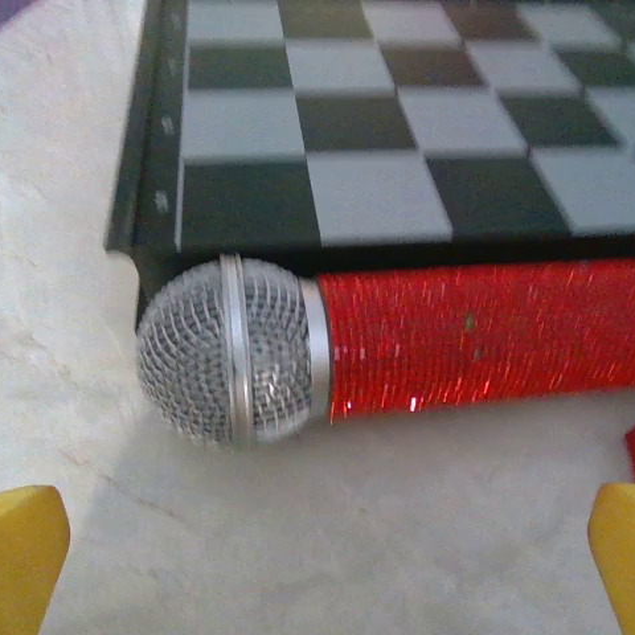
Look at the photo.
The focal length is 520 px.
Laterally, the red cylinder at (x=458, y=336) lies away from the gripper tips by 3.4 cm to the right.
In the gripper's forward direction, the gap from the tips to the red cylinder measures 5.0 cm.
